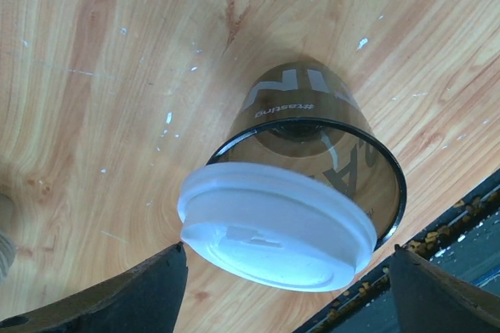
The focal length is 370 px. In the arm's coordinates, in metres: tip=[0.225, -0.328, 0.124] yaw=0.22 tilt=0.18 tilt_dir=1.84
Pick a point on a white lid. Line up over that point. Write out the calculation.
White lid: pixel (273, 225)
Spot straight below the gripper: (287, 250)
Gap right in the picture ≈ -0.005 m
Gap up in the picture ≈ 0.027 m
Picture right, in the arm's axes = (cos(yaw), sin(yaw)) = (cos(0.22), sin(0.22)) = (0.976, 0.218)
Picture up, in the arm's axes = (-sin(yaw), cos(yaw)) = (-0.218, 0.976)
Move = gap right × picture right + gap up × picture up = -0.005 × (0.976, 0.218) + 0.027 × (-0.218, 0.976) = (-0.011, 0.025) m
Target = tip + move = (0.225, -0.328) + (-0.011, 0.025) = (0.214, -0.303) m
Length of the move = √((-0.011)² + 0.025²) = 0.027 m
Already lined up (within 0.02 m)? 0.027 ≥ 0.02, so no
